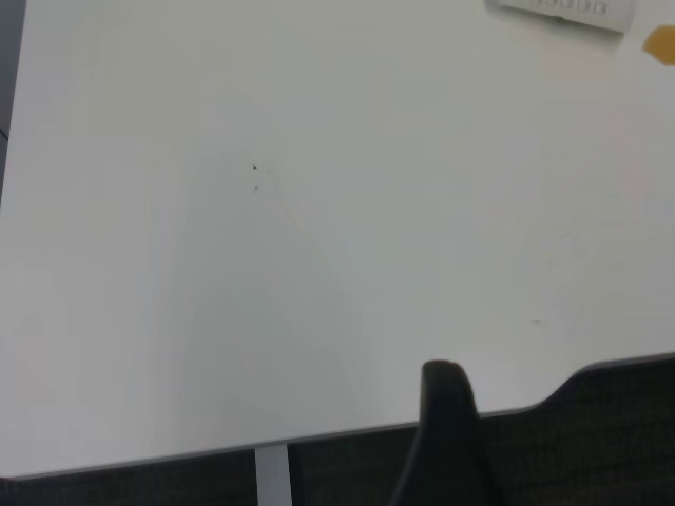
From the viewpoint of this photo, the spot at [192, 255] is 53.2 cm away.
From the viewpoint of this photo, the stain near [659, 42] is 60.5 cm away.
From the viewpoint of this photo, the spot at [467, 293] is 50.5 cm away.
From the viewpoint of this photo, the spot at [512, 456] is 140.2 cm away.
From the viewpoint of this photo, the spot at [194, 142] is 58.1 cm away.
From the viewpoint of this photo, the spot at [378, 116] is 58.4 cm away.
